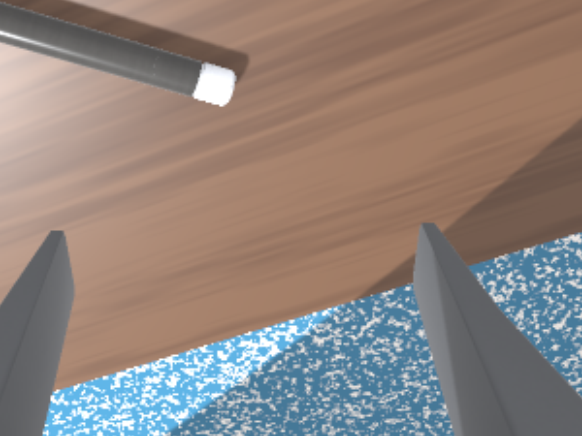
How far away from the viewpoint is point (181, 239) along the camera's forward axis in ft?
0.75

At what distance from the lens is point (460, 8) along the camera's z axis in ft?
0.60

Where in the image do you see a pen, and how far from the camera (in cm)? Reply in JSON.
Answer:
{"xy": [61, 39], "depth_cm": 16.9}

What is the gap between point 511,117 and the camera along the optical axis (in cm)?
20.8

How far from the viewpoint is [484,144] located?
8.40 inches

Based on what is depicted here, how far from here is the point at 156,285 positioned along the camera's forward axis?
240 mm

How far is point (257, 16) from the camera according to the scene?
180 mm
